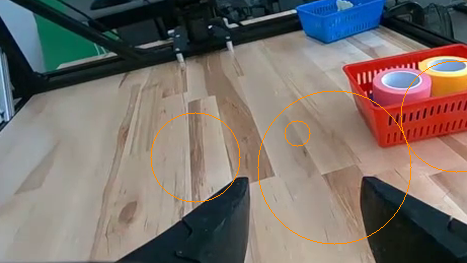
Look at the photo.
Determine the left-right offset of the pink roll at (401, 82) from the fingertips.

It comes to 4.9 inches right.

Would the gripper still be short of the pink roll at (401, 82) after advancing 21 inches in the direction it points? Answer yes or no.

no

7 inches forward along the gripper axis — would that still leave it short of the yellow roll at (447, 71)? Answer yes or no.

yes

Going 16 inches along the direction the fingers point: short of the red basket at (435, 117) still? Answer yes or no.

no

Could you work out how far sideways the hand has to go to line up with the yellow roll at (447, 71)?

It comes to 7.0 inches right.

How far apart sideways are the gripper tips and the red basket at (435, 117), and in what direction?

5.9 inches right or so.

